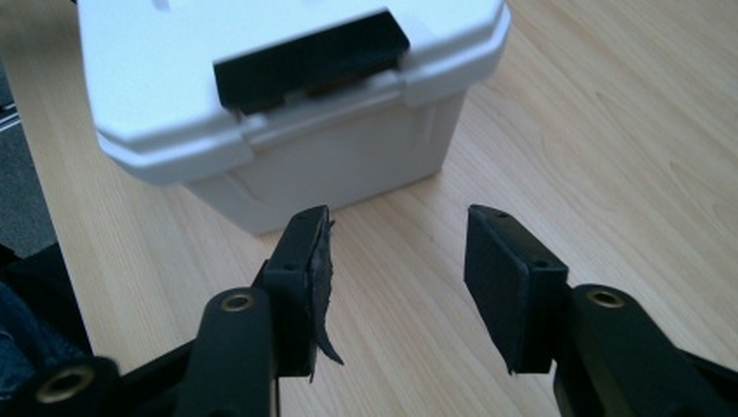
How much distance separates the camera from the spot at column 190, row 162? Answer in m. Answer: 0.152
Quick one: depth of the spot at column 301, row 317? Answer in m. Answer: 0.073
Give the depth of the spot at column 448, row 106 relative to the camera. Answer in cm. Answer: 19.3
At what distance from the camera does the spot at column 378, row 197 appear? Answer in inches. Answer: 11.1
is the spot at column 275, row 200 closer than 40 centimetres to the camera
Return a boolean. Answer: True
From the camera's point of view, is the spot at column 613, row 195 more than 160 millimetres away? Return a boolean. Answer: True
